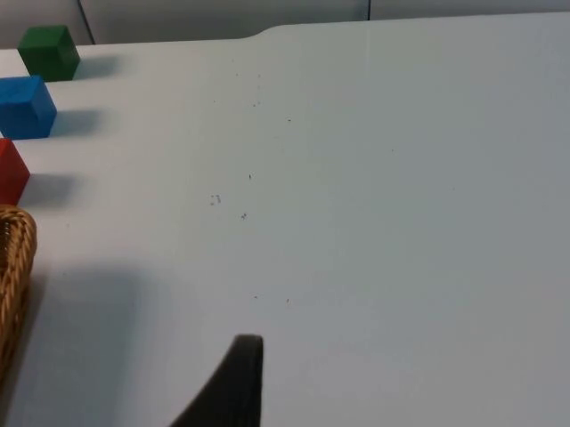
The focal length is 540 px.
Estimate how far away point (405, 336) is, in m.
0.426
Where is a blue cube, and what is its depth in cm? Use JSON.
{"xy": [25, 107], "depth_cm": 58.8}
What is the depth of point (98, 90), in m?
0.677
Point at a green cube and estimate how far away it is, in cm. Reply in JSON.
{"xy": [47, 52], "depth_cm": 66.2}
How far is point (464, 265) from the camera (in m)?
0.467
